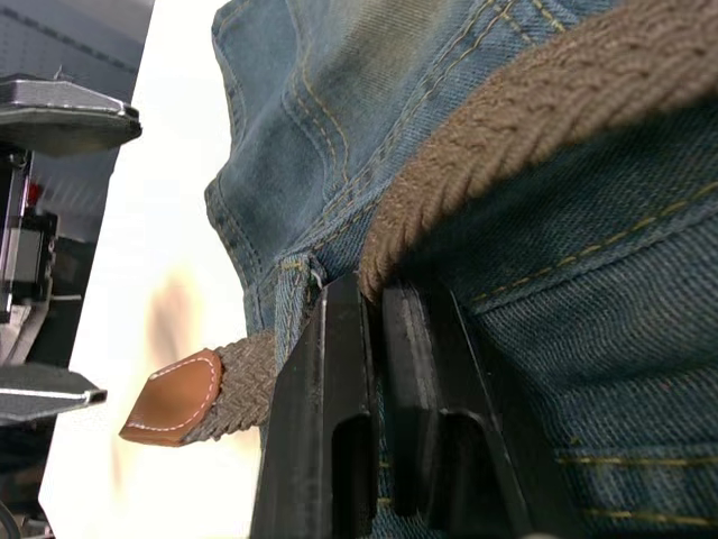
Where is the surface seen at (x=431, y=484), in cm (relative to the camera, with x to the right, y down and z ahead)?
(1.0, 3.0, 6.2)

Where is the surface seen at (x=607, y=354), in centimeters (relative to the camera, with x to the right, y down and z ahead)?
(3.9, 1.4, 6.8)

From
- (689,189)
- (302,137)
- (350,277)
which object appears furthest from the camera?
(302,137)

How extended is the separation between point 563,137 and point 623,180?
0.011 m

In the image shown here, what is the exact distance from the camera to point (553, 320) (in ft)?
0.245

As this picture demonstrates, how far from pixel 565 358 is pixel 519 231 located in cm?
2.3

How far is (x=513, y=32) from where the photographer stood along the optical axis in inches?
3.23

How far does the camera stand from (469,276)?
0.082 metres

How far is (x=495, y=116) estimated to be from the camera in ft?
0.222

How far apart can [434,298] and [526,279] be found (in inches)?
0.64

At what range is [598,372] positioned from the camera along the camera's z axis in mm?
70

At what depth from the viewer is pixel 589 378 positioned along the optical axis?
7.2 cm

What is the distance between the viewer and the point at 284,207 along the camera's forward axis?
156 millimetres

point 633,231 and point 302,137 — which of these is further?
point 302,137

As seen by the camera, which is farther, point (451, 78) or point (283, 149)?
point (283, 149)

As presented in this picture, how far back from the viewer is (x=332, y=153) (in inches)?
5.50

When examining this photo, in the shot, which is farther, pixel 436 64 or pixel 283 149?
pixel 283 149

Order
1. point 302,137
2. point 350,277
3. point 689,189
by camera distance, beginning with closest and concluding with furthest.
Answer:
point 689,189 < point 350,277 < point 302,137

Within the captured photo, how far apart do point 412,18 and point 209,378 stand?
0.388ft

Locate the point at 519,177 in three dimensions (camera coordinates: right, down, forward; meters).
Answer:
(0.026, -0.014, 0.071)

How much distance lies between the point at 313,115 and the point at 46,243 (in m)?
0.114

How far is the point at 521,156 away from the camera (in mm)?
66

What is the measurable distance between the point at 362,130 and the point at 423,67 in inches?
1.10
